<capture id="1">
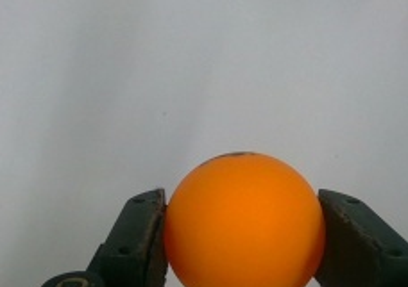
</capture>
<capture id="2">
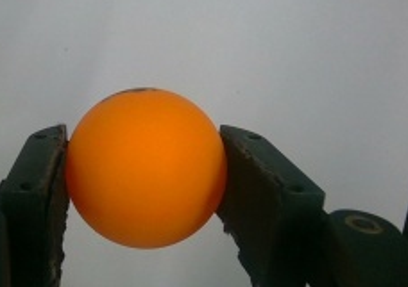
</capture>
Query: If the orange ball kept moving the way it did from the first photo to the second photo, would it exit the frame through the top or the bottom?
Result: The top.
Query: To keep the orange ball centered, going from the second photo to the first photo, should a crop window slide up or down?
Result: Down.
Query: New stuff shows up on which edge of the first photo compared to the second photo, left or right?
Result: Left.
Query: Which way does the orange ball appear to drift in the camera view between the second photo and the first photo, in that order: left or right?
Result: Right.
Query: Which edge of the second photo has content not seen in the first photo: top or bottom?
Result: Bottom.
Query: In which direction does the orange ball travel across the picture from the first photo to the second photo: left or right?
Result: Left.
